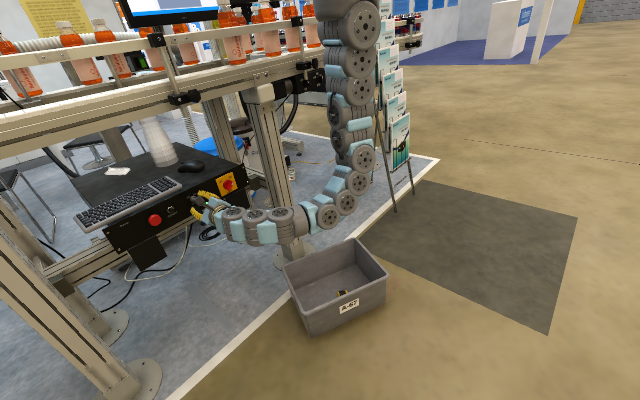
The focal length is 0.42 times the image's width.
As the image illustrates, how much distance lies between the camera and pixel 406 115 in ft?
5.517

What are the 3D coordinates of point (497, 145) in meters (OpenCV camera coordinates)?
(1.566, -0.481, 2.503)

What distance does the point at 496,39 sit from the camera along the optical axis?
5.755 metres

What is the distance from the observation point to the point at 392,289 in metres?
1.342

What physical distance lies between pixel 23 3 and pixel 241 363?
1.708 m

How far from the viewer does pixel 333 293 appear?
1359 mm

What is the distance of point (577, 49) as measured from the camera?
5776mm

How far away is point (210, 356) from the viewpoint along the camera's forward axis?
1.169 m

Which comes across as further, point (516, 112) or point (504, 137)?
point (516, 112)

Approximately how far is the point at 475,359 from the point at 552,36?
10164 millimetres

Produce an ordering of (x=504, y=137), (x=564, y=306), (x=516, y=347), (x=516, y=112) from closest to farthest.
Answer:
(x=516, y=347)
(x=564, y=306)
(x=504, y=137)
(x=516, y=112)

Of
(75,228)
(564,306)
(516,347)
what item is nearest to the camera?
(516,347)

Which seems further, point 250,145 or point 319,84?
point 250,145

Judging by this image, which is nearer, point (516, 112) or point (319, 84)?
point (319, 84)

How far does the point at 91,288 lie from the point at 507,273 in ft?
7.172

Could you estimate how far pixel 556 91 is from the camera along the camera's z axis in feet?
11.824

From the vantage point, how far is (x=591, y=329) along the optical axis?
1079 millimetres

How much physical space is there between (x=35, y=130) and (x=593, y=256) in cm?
215.4

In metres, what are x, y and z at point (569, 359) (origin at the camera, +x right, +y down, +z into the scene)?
(0.880, 0.563, 1.001)

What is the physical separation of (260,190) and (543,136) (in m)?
2.550

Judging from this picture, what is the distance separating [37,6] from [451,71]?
585.8 cm

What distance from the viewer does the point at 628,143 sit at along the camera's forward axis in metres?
2.254

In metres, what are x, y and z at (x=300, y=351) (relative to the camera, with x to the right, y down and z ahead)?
(-0.078, 0.610, 1.142)
